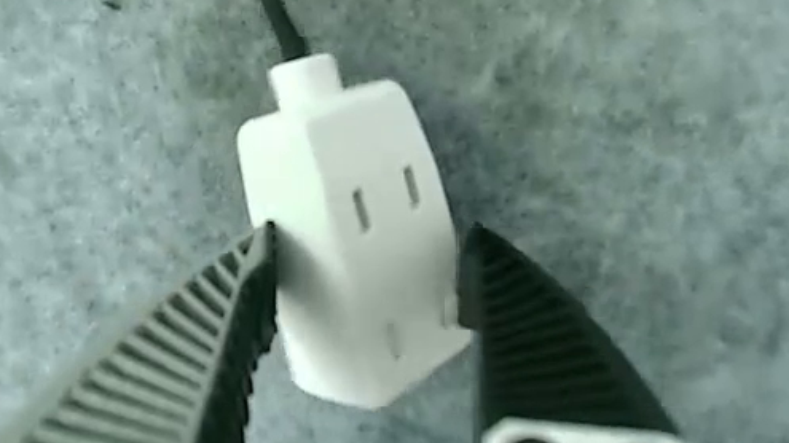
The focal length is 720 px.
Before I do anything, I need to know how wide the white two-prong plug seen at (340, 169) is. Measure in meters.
About 0.029 meters

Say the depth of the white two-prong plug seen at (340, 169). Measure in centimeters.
About 11.1 centimeters

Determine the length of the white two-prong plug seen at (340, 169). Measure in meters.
About 0.056 meters

